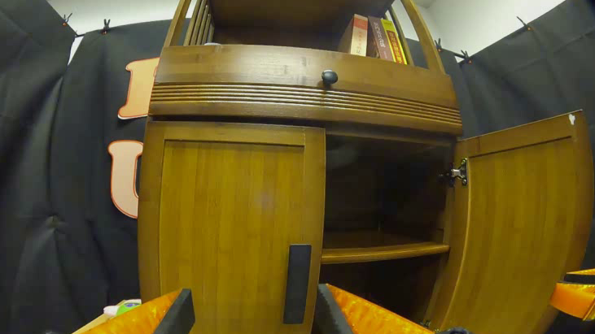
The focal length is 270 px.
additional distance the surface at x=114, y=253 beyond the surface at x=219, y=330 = 48.0 centimeters.
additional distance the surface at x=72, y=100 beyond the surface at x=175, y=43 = 31.7 centimeters.
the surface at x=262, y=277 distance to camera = 35.8 centimeters.
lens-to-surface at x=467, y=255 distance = 37.2 centimeters.
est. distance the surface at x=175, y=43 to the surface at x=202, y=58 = 12.1 centimeters.
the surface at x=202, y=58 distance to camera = 39.4 centimeters.
